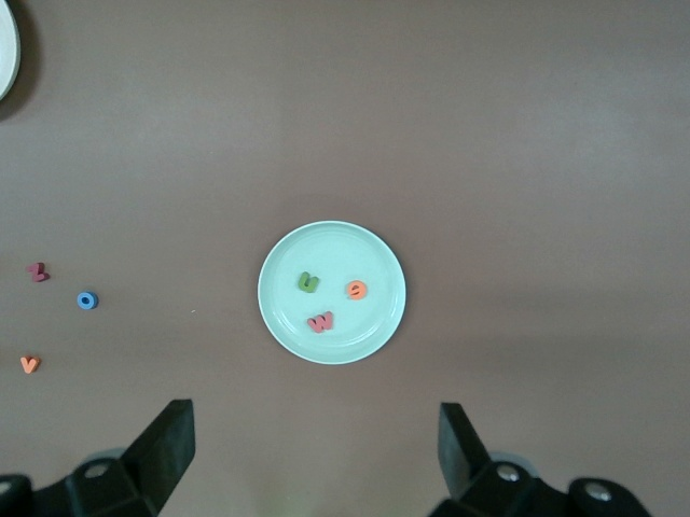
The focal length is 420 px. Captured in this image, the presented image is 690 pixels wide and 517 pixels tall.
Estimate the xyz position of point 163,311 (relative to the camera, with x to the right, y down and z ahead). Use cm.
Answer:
(-26.5, 7.4, 59.8)

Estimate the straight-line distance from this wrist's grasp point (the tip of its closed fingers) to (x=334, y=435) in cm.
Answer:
49.9

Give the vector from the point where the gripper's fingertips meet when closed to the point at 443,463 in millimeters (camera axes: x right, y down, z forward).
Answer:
(43, 9, -24)

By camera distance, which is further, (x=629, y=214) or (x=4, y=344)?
(x=4, y=344)

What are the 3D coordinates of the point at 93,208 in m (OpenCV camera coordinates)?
(-0.354, -0.072, 0.576)

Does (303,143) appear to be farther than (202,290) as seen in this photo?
No

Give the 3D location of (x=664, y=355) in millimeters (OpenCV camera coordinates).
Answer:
(444, 134, 578)

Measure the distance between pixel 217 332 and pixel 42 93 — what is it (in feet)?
1.304

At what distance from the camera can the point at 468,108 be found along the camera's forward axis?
1.751 feet

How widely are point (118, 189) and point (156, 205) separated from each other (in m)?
0.058

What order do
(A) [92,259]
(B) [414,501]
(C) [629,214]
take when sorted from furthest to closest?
(B) [414,501] → (A) [92,259] → (C) [629,214]

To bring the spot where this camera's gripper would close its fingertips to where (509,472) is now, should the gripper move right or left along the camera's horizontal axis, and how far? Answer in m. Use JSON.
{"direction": "right", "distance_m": 0.051}

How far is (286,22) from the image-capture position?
525 millimetres

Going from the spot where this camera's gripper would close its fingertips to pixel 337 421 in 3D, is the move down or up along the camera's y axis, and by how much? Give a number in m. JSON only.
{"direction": "down", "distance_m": 0.179}

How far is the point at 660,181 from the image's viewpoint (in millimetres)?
540

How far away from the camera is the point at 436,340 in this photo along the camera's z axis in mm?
588

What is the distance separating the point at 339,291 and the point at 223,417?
0.866 feet

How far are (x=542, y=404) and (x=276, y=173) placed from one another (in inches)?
19.63

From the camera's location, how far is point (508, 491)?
0.098 meters

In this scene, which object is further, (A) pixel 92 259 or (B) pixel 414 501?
(B) pixel 414 501

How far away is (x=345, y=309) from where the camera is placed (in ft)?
1.907

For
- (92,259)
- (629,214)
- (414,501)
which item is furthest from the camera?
(414,501)

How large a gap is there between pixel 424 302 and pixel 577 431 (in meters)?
0.299

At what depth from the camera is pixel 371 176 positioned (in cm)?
55.3

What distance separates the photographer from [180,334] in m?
0.603

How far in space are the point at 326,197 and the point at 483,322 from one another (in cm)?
27.8

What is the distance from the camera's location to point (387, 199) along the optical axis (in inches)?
21.95
